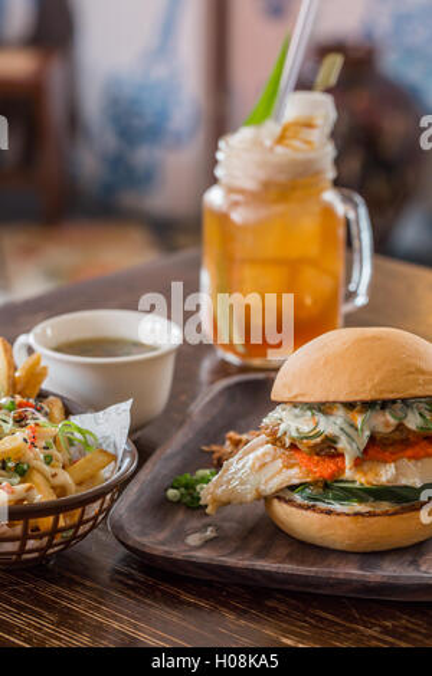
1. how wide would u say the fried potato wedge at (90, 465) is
It's about 11 mm across.
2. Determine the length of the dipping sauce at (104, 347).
I'd put the dipping sauce at (104, 347) at 69 mm.
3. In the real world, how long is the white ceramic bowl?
Probably 104 mm.
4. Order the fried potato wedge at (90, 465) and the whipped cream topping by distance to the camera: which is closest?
It's the fried potato wedge.
